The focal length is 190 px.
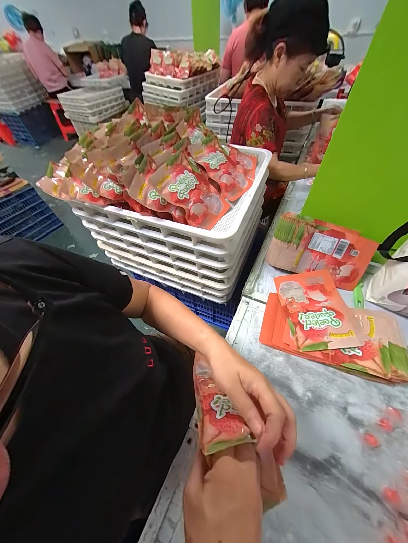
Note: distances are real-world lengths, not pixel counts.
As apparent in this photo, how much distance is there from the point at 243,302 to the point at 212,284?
0.151 meters

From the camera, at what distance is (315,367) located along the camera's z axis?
1.581ft

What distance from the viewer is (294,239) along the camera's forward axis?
591 mm

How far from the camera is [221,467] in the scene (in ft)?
0.671

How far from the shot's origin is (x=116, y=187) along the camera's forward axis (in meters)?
0.563

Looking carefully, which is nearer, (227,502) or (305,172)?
(227,502)

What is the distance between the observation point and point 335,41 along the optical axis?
646mm

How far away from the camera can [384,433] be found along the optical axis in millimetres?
403

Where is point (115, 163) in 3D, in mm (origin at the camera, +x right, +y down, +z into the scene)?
(-232, -284, 510)

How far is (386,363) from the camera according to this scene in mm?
425

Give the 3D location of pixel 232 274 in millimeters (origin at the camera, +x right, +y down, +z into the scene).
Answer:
(102, 9, 687)

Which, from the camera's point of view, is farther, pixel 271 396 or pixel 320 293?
pixel 320 293

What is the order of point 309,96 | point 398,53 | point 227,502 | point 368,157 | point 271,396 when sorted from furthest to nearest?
point 309,96 > point 368,157 > point 398,53 > point 271,396 > point 227,502

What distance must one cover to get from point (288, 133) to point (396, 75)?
0.616 meters

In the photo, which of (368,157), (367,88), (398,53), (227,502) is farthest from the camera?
(368,157)

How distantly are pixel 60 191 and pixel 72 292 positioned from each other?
19.64 inches

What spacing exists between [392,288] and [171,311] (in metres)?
0.565

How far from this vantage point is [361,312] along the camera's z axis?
508 mm

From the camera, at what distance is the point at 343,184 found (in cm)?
90.1

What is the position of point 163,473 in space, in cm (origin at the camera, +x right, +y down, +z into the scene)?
(-7.3, 36.5, 35.1)

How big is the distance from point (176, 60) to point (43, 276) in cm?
206.5

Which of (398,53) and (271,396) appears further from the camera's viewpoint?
(398,53)

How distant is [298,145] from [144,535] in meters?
1.574
